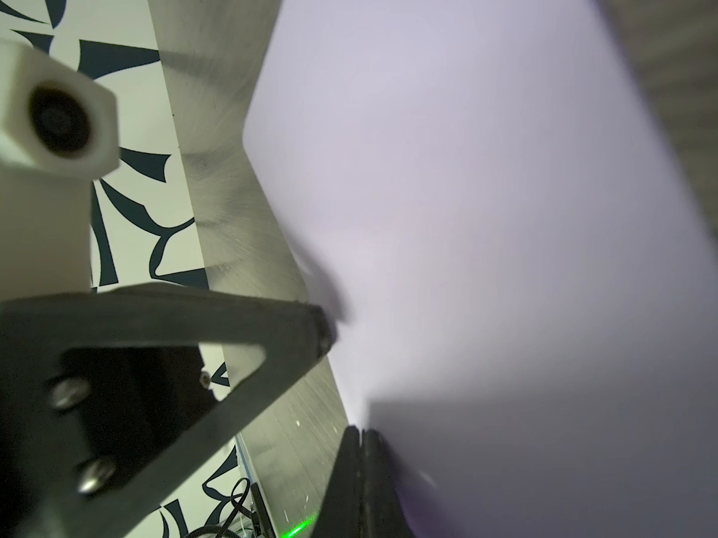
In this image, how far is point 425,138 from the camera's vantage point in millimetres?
48

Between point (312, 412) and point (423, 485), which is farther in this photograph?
point (312, 412)

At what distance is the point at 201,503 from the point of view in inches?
25.21

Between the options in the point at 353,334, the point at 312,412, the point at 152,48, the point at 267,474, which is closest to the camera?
the point at 353,334

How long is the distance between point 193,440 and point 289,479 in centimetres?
17.6

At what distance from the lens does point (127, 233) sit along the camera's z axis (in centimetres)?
50.8

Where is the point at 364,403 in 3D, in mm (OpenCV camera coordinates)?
(2, 42, 100)

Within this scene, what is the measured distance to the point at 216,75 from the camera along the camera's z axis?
15.7cm

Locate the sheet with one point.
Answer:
(492, 233)

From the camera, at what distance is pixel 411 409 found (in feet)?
0.27

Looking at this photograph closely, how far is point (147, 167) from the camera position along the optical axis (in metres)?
0.50

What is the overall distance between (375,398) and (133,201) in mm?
571

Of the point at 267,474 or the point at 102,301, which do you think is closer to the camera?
the point at 102,301

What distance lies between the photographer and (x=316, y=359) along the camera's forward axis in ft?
0.31

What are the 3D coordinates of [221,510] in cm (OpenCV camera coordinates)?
(-30.2, 49.8, 66.5)

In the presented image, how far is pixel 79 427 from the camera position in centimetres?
7.8

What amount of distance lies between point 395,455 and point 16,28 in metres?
0.66
